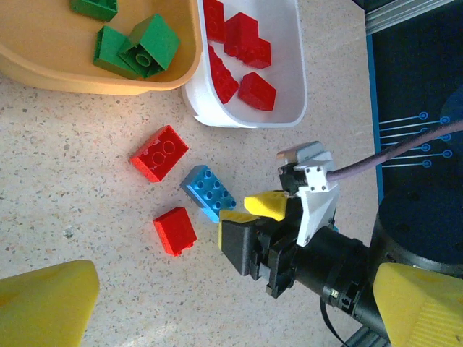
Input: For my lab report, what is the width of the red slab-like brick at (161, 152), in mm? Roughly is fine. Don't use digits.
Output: thirty-four millimetres
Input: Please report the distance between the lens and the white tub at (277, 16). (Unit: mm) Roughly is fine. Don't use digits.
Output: three hundred seventy-one millimetres
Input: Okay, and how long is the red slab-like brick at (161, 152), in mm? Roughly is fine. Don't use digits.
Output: fifty-one millimetres
